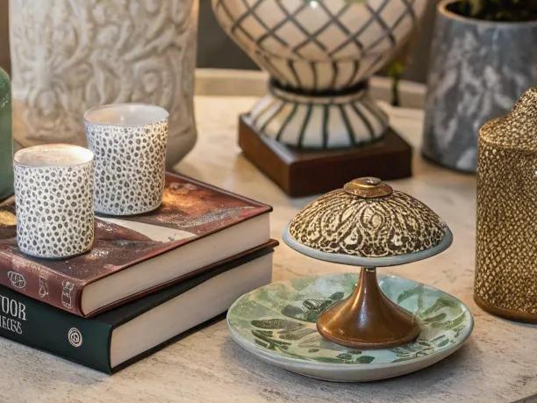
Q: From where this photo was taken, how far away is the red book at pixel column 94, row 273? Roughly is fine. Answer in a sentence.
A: Seen from the camera, the red book at pixel column 94, row 273 lies at a depth of 6 feet.
